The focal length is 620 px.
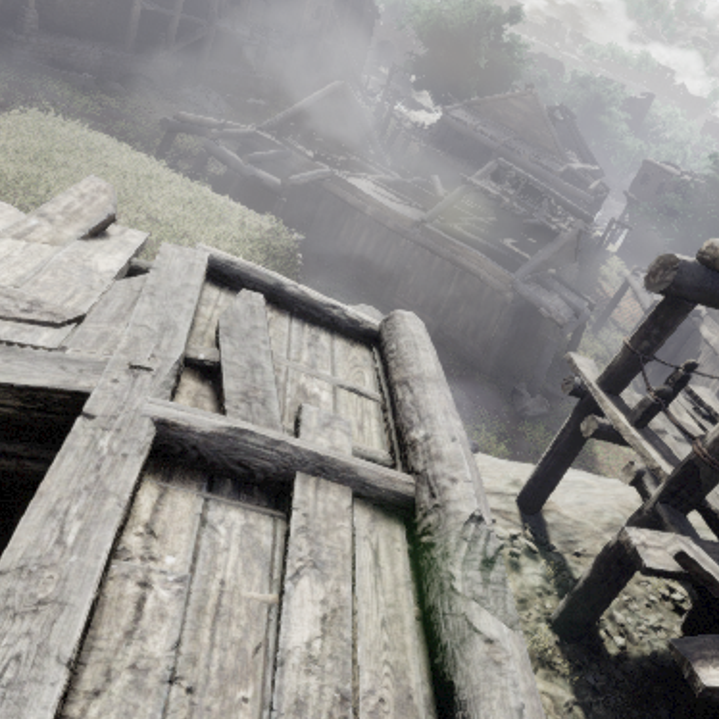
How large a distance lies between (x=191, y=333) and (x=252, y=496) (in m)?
1.55

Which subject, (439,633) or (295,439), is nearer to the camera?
(439,633)

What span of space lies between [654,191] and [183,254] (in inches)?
1740

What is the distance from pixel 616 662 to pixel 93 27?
3632cm

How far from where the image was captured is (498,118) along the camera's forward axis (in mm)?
39656

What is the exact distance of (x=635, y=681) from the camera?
775 cm

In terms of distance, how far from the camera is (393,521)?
420cm

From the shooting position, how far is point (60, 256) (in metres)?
5.47

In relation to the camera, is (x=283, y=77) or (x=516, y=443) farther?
(x=283, y=77)

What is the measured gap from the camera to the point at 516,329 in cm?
2445

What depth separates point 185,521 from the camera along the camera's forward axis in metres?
3.58

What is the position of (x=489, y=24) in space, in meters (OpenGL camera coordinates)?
(10.85, 28.02, -47.74)

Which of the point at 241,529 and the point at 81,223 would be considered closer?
the point at 241,529

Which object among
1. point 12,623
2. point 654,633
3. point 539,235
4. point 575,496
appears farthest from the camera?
point 539,235

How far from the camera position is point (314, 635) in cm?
331

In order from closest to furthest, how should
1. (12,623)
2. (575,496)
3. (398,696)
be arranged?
(12,623), (398,696), (575,496)

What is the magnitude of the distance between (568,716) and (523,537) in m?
2.89

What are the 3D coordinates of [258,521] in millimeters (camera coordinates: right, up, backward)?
(-543, -917, -3809)

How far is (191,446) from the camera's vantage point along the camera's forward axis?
3852mm

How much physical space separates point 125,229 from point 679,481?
661cm

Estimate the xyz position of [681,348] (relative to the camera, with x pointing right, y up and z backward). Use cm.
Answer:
(1464, 46, -2603)

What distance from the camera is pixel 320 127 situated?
100 feet

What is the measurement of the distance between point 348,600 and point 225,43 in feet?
139
